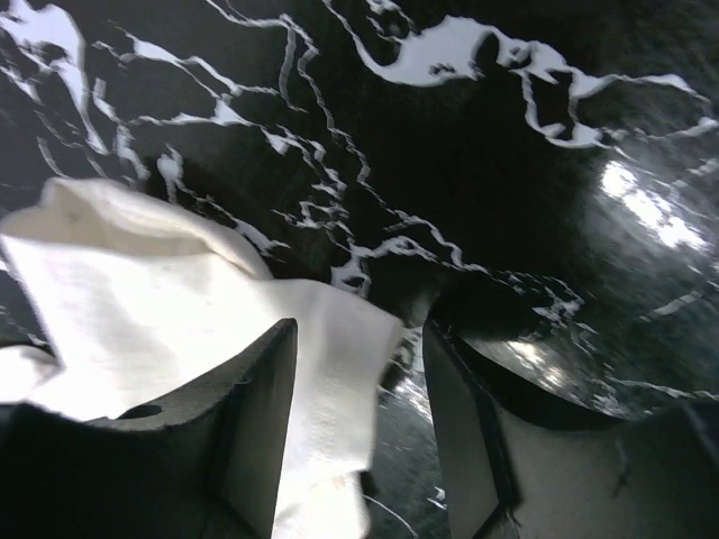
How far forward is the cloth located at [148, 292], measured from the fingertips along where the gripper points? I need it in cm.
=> Around 1.2 centimeters.
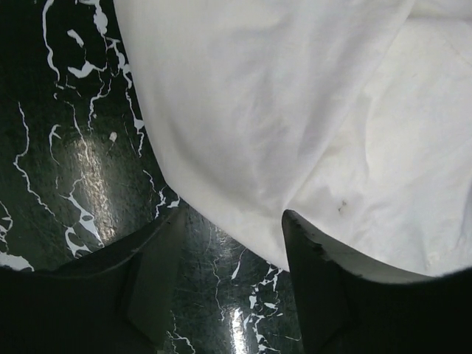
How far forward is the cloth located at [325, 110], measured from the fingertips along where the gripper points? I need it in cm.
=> Around 7.6 centimeters.
